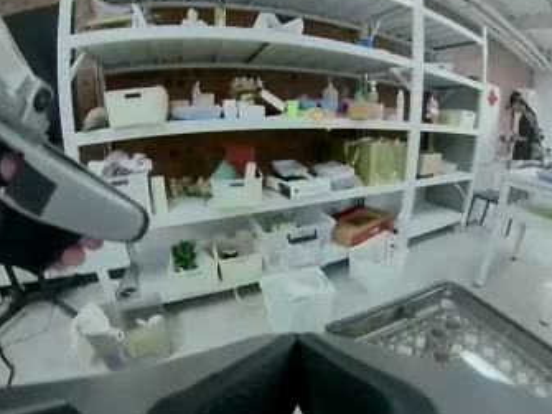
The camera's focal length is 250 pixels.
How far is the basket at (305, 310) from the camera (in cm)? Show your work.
Physical span ≈ 33.7 cm
Opposite edges: (266, 307), (333, 296)
Span in pixels = sqrt((333 - 266)^2 + (307 - 296)^2) = 68 px
Depth = focal length * physical span / span in pixels = 250 * 33.7 / 68 = 123.9 cm
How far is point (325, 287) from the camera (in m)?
1.307
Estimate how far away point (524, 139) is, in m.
2.387
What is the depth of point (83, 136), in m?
0.826
